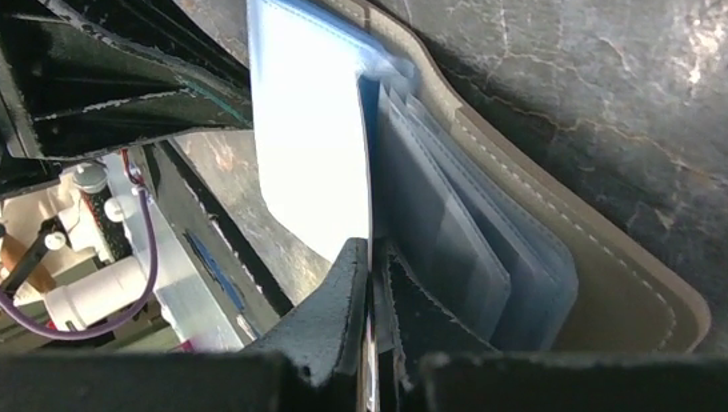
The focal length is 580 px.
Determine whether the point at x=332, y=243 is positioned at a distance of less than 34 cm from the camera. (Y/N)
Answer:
Y
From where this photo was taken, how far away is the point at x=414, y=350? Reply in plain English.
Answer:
Depth: 7.7 cm.
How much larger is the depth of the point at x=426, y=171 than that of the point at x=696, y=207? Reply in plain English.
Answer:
4.7 cm.
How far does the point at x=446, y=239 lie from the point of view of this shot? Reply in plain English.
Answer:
Around 13.8 cm.
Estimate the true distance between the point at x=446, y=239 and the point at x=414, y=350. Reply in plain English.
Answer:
Estimated: 6.3 cm.
